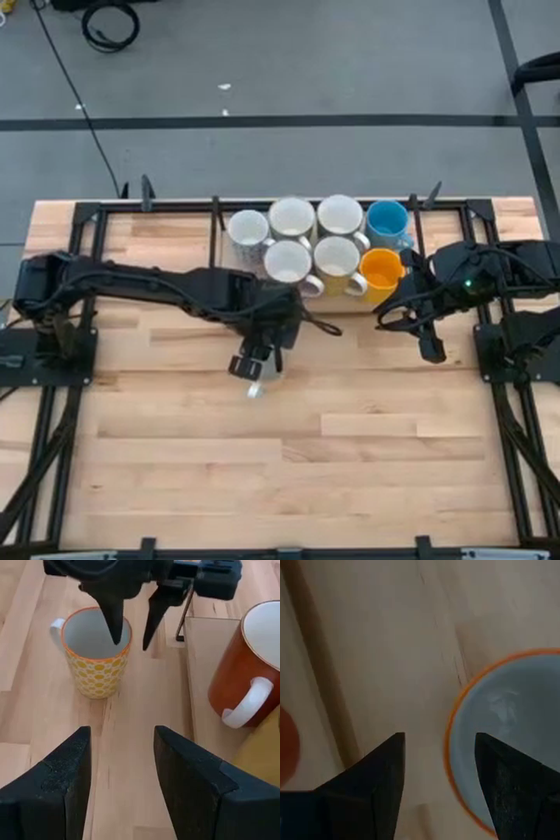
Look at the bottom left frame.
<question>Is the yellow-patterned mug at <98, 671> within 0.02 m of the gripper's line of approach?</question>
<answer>no</answer>
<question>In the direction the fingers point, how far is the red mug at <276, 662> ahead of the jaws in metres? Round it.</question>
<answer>0.13 m</answer>
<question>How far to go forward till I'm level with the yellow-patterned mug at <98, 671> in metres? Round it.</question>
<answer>0.21 m</answer>
